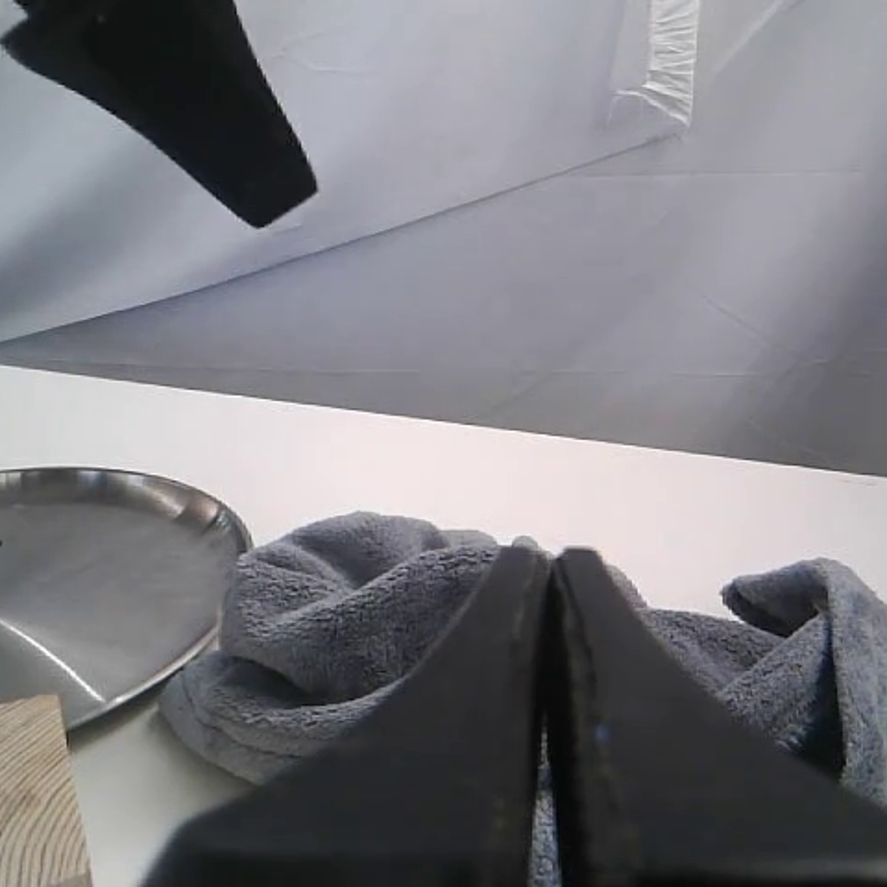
Fingertips to the shiny steel plate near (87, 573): how far?
444 mm
Compute the lateral displacement of the towel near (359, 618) from the center of the fingertips.
66 mm to the left
Question for the scene: gripper goes 500 mm ahead in its facing direction — is the towel still beyond it? Answer yes or no.
no
